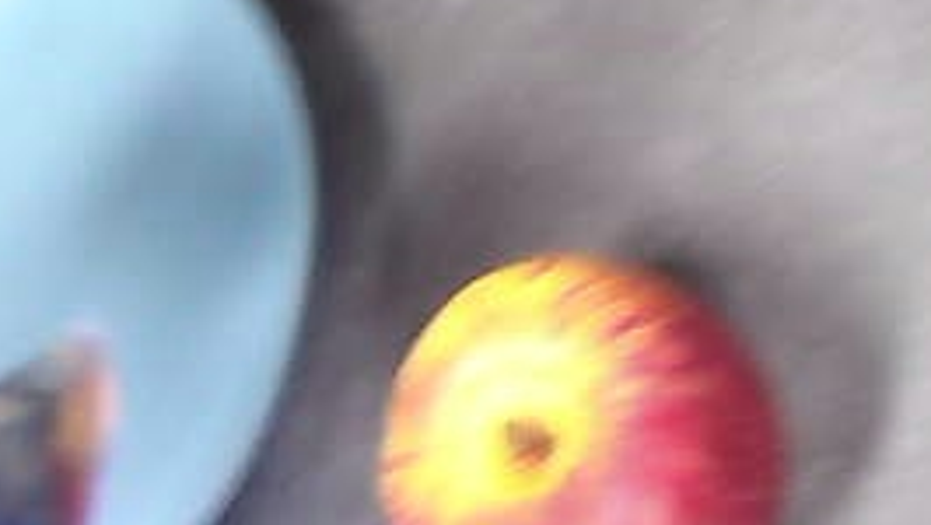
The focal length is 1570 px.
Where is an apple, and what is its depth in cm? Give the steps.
Location: (582, 463)
Edge pixels: (389, 405), (779, 502)
Apparent size = sqrt((779 - 389)**2 + (502 - 405)**2) = 402 px
True size ~ 7.1 cm
Depth = focal length * true size / apparent size = 1570 * 7.1 / 402 = 27.7 cm
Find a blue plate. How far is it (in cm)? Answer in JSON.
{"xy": [8, 124], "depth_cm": 40.4}
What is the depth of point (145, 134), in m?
0.389
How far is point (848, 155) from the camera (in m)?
0.332
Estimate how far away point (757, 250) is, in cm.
33.1
